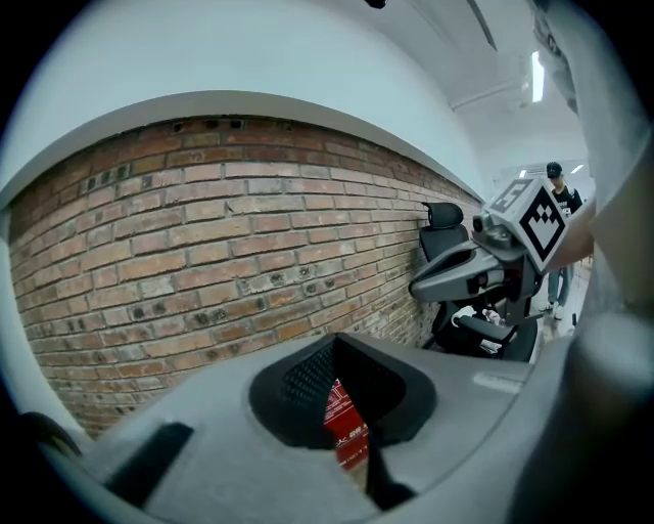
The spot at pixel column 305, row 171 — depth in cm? ~49.2cm
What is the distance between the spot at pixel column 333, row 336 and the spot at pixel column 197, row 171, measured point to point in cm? ~53.4cm
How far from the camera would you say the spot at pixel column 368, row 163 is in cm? ~64.0cm
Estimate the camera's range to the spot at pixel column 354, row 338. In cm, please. ~9.9cm
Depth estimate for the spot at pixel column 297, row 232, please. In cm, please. ~49.2cm
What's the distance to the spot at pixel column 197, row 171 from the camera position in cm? ~32.4cm
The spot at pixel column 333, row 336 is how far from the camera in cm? ~10.5cm
